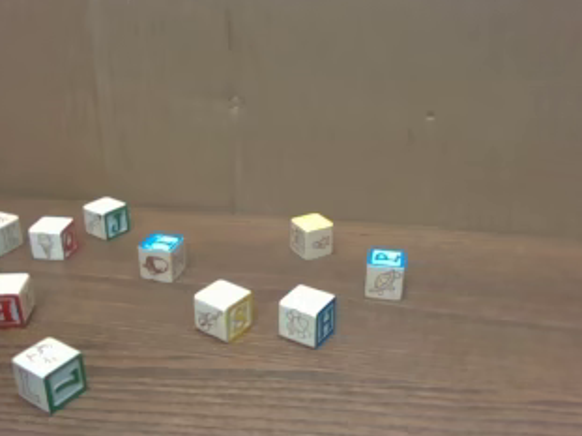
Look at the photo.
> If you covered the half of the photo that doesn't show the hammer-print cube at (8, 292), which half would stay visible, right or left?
left
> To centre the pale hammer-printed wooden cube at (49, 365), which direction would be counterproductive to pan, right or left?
right
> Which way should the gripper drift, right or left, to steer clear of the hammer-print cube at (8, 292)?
right
